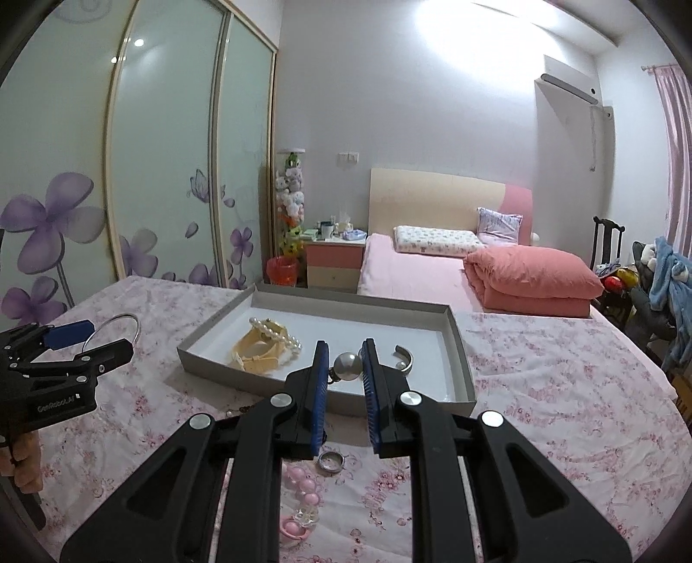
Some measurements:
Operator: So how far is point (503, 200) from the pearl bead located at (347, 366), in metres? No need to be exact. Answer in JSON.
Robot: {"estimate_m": 2.40}
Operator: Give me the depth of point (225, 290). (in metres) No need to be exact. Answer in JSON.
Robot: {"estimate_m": 0.50}
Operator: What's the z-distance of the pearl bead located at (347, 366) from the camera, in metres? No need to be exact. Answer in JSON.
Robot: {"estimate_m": 0.12}
